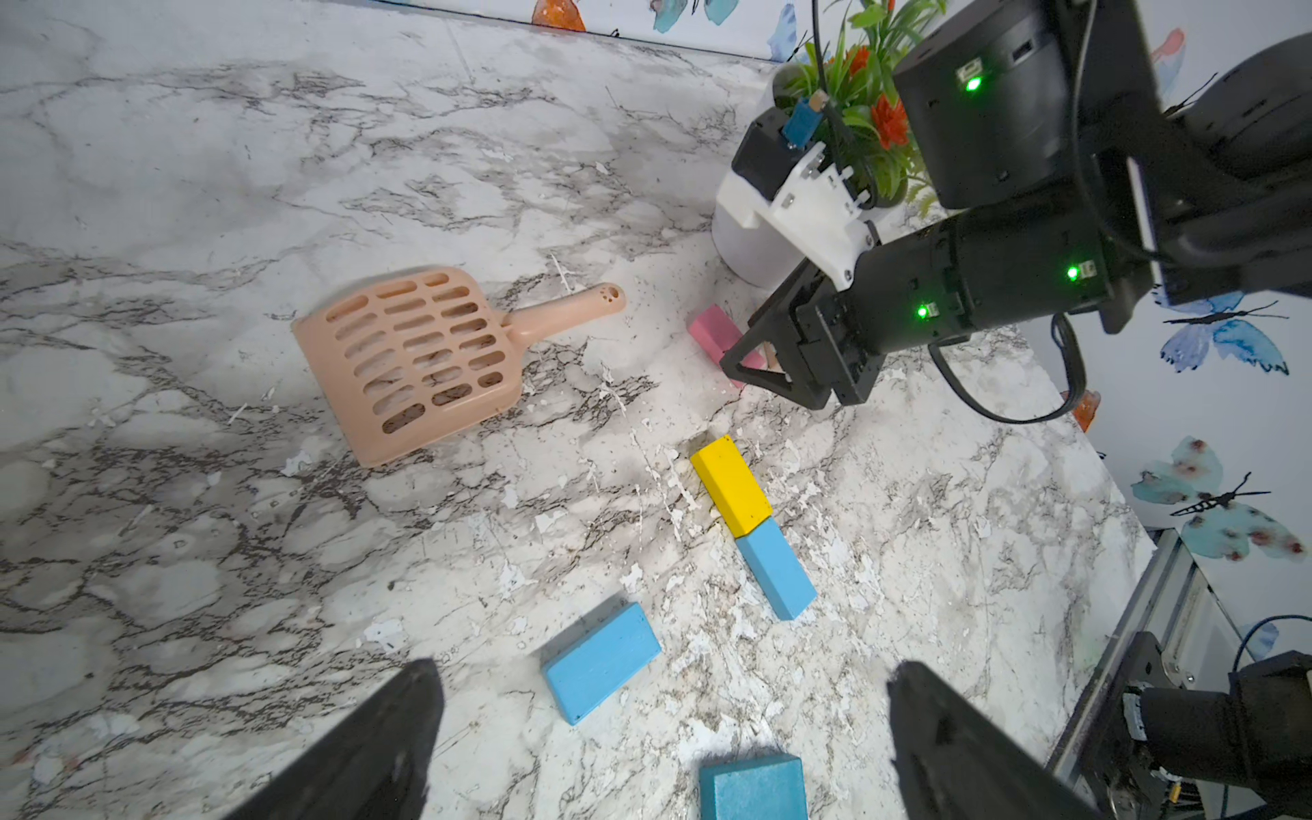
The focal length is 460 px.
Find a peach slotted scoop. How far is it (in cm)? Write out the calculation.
Location: (412, 354)
Endpoints: (438, 267), (502, 411)
Size in pixels = sqrt((502 - 438)**2 + (411 - 267)**2) = 158 px
True size ~ 8.7 cm
Distance = focal length * true size / size in pixels = 460 * 8.7 / 158 = 25.3 cm
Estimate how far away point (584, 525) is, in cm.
27.5
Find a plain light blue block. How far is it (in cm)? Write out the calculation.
Location: (598, 664)
Endpoints: (584, 637), (620, 687)
Size in pixels = sqrt((620 - 584)**2 + (687 - 637)**2) = 62 px
True size ~ 3.1 cm
Distance = focal length * true size / size in pixels = 460 * 3.1 / 62 = 23.0 cm
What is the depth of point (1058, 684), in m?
0.405
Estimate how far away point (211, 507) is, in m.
0.208
